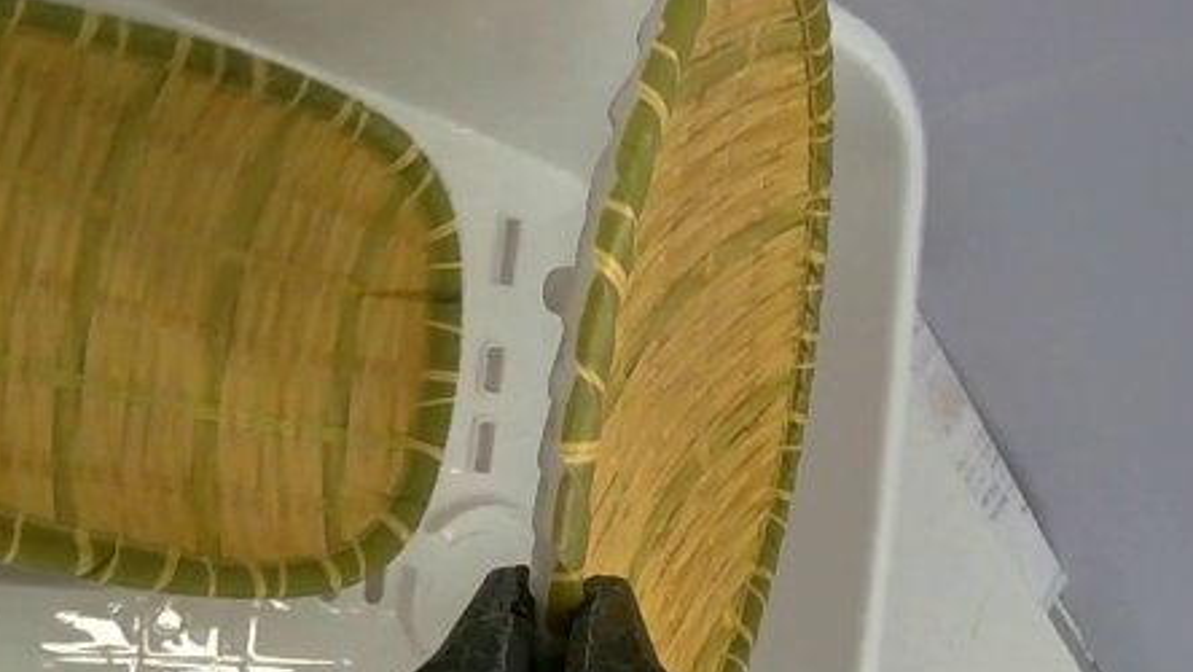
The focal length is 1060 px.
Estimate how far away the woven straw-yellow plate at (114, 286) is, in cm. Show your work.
True size ~ 15.4 cm
Edges: (29, 562), (140, 25)
Apparent size = sqrt((140 - 29)**2 + (562 - 25)**2) = 548 px
Depth = focal length * true size / apparent size = 1060 * 15.4 / 548 = 29.8 cm
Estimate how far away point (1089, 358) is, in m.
0.618
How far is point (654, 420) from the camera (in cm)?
18.1
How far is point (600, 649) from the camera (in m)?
0.111
